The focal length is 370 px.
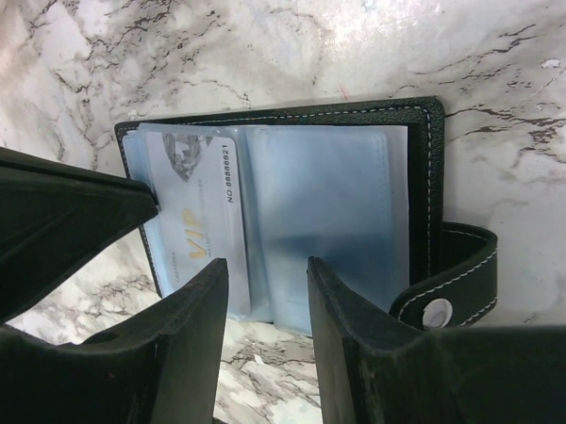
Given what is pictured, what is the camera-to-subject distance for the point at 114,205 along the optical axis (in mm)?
168

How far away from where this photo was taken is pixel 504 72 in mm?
99

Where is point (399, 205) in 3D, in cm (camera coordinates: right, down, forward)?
(3.7, -0.2, 11.8)

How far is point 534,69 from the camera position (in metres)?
0.095

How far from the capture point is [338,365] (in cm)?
7.0

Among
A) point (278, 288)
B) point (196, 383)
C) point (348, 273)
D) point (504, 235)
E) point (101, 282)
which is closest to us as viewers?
point (196, 383)

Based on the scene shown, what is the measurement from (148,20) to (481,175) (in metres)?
0.143

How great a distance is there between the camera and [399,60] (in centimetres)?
11.1

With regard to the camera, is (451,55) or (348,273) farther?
(348,273)

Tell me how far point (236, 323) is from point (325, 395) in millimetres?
123

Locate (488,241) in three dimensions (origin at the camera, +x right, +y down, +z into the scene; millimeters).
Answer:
(61, 9, 109)

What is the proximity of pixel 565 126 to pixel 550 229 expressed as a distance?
0.097 ft

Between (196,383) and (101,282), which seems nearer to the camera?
(196,383)

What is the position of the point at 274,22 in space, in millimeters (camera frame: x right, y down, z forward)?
(-3, -65, 127)

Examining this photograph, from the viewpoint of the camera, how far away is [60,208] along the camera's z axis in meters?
0.152

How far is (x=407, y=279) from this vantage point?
0.413 ft

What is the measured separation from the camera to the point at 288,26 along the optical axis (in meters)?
0.125

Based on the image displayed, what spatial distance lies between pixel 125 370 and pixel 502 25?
114 millimetres

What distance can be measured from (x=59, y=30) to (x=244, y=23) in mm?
118

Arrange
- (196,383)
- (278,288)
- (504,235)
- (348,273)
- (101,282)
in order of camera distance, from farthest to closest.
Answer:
1. (101,282)
2. (278,288)
3. (348,273)
4. (504,235)
5. (196,383)

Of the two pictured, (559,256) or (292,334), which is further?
(292,334)

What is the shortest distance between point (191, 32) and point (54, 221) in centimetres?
9.6

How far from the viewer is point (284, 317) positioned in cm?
17.1
